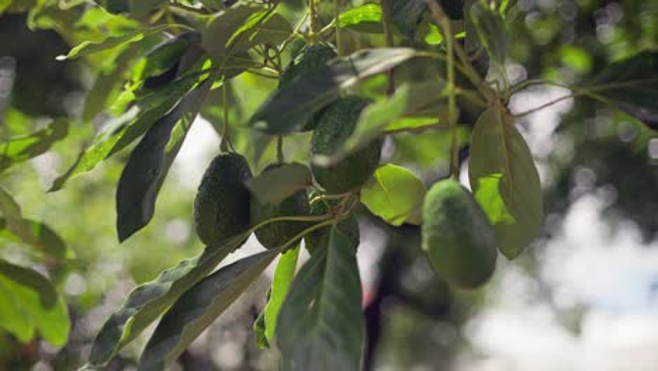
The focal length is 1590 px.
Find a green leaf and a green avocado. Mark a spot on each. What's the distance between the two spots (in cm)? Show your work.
Green leaf: pixel (322, 89), depth ≈ 131.7 cm
Green avocado: pixel (457, 236), depth ≈ 127.1 cm
Gap across the image ≈ 16.2 cm
Depth gap = 131.7 - 127.1 = 4.6 cm
Distance = √(gap across the image² + depth gap²) = √(16.2² + 4.6²) = 16.8 cm
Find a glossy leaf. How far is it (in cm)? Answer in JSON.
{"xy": [155, 301], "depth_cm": 148.9}
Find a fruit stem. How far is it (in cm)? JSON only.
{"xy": [227, 129], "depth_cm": 163.1}
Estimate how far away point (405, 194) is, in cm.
160.7
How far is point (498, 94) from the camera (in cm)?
142.5
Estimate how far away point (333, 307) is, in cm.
136.4
